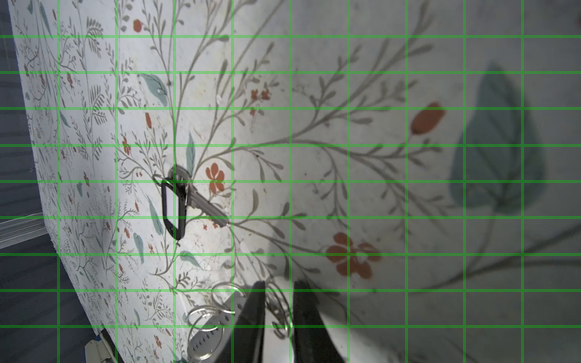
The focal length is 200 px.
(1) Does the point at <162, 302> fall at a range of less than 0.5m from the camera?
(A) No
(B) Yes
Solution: (B)
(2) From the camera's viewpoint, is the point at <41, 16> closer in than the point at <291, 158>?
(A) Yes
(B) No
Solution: (B)
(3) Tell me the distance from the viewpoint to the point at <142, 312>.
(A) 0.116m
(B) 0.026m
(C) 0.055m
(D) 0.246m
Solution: (D)
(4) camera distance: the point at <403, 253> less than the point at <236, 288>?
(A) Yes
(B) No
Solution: (A)
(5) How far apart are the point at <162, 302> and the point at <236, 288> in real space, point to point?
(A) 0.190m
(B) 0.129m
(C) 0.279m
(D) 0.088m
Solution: (B)
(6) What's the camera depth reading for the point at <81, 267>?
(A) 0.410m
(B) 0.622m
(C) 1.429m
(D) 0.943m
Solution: (A)
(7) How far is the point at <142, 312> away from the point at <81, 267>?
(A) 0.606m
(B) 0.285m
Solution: (B)
